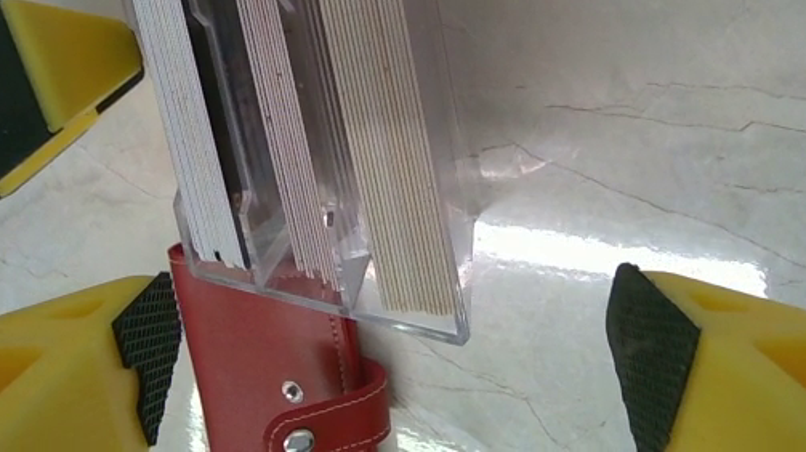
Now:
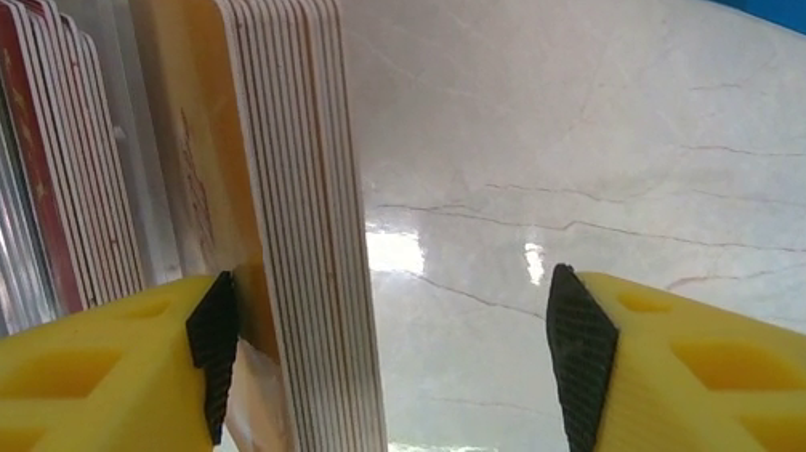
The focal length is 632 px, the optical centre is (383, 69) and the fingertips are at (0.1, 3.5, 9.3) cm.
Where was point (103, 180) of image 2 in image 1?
[274, 28]
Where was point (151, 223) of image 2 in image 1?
[313, 64]
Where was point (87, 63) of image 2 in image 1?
out of view
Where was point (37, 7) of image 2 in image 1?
out of view
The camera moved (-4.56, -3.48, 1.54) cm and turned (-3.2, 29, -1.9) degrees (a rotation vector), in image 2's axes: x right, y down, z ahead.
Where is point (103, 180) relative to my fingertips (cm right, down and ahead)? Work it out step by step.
In image 1: (274, 28)
Lens distortion: small
Corrected for the turn = (274, 28) rotated by (3.2, -29, 1.9) degrees = (-124, -35)
Disparity in x = -124 - 103 = -227 px
Pixels from centre = -124 - 383 = -507 px
Depth = (focal length * move right - pixels from centre * move ahead) / disparity = (632 * (-4.56) - (-507) * 1.54) / (-227) = (-2881.92 - (-780.78)) / (-227) = -2101.14 / (-227) = 9.3 cm
Right of the camera = (x - centre x) * depth / focal length = (103 - 383) * 9.3 / 632 = -4.1 cm
Down from the camera = (y - centre y) * depth / focal length = (180 - 69) * 9.3 / 632 = 1.6 cm
Offset = (right, down, depth) - fingertips = (-4.1, 1.6, 9.3) - (0.1, 3.5, 9.3) = (-4.2, -1.9, 0.0) cm
Between the fingers? maybe
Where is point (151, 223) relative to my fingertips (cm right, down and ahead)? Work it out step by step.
In image 1: (313, 64)
Lens distortion: small
Corrected for the turn = (313, 64) rotated by (3.2, -29, 1.9) degrees = (-65, 14)
Disparity in x = -65 - 151 = -216 px
Pixels from centre = -65 - 383 = -448 px
Depth = (focal length * move right - pixels from centre * move ahead) / disparity = (632 * (-4.56) - (-448) * 1.54) / (-216) = (-2881.92 - (-689.92)) / (-216) = -2192 / (-216) = 10.1 cm
Right of the camera = (x - centre x) * depth / focal length = (151 - 383) * 10.1 / 632 = -3.7 cm
Down from the camera = (y - centre y) * depth / focal length = (223 - 69) * 10.1 / 632 = 2.5 cm
Offset = (right, down, depth) - fingertips = (-3.7, 2.5, 10.1) - (0.1, 3.5, 9.3) = (-3.8, -1.0, 0.8) cm
Between the fingers? maybe
